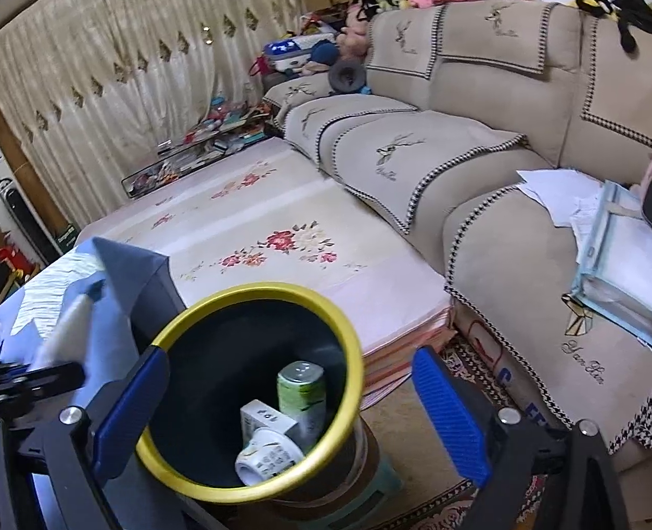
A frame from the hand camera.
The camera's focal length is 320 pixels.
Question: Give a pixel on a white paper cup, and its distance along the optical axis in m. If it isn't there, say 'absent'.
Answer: x=266, y=457, 0.313 meters

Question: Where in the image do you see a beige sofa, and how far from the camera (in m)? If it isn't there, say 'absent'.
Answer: x=474, y=150, 0.855 meters

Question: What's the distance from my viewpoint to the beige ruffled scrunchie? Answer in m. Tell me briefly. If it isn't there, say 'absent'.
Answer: absent

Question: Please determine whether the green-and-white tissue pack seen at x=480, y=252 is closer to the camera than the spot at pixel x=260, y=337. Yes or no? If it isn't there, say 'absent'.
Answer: absent

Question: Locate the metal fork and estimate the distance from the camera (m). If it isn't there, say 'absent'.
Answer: absent

